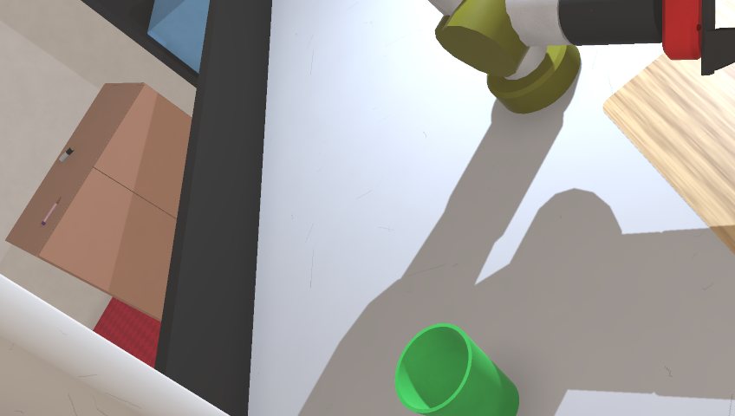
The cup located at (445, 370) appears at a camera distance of 66.4 centimetres.
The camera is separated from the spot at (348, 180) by 96.7 centimetres.
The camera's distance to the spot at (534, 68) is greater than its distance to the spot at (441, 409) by 19.7 centimetres.
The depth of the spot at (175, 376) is 81.3 centimetres.
